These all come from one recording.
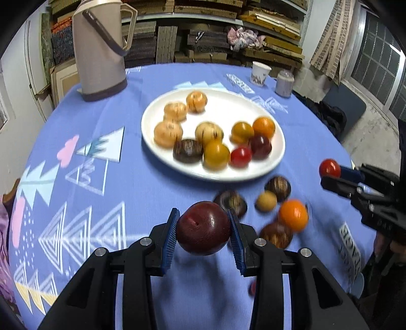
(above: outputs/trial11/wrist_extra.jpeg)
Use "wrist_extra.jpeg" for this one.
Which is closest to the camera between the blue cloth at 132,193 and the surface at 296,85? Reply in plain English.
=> The closer one is the blue cloth at 132,193.
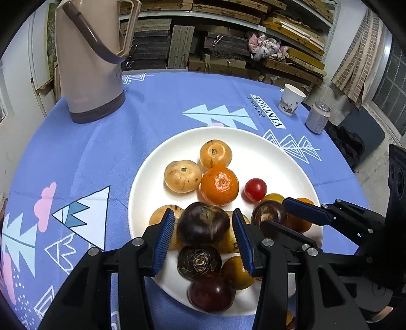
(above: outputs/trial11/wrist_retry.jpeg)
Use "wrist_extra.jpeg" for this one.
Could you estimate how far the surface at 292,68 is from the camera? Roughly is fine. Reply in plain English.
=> Depth: 1260mm.
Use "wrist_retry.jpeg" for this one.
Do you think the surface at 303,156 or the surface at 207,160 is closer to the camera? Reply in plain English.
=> The surface at 207,160, I think.
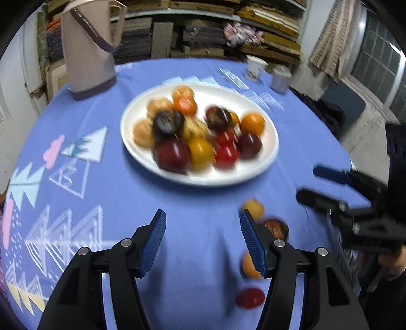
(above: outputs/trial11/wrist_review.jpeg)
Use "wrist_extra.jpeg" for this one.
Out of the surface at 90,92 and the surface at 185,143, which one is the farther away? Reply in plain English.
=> The surface at 90,92, I'd say.
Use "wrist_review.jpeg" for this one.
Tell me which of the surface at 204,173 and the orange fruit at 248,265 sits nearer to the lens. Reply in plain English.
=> The orange fruit at 248,265, by the look of it.
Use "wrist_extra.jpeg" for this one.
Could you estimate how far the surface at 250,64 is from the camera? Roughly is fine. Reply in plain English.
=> Approximately 1154mm.
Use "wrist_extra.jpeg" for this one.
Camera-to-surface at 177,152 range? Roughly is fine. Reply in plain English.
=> Estimated at 213mm.
